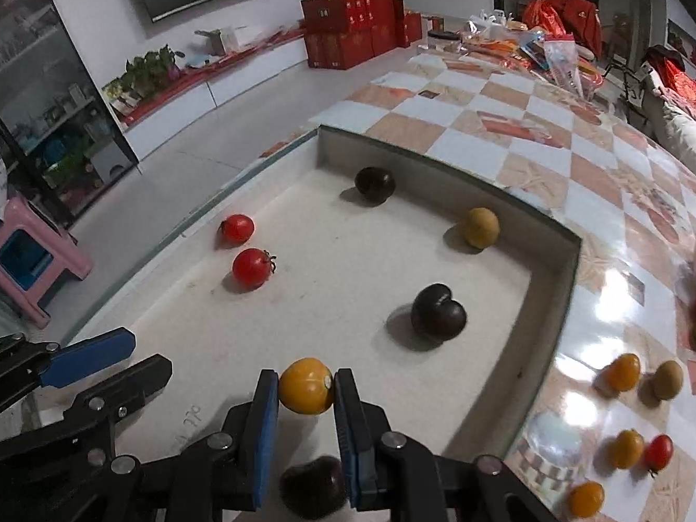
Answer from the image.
**Question:** Would the yellowish fruit @ (304, 387) need a longer hook than the red tomato @ (255, 267) to pull it in to the camera?
A) no
B) yes
**Answer:** A) no

**Question:** Suppose the yellowish fruit @ (304, 387) and the red tomato @ (255, 267) were aligned directly in front of the lens, one behind the other. Which would hide the other, the yellowish fruit @ (304, 387) or the red tomato @ (255, 267)?
A) the yellowish fruit
B) the red tomato
**Answer:** A) the yellowish fruit

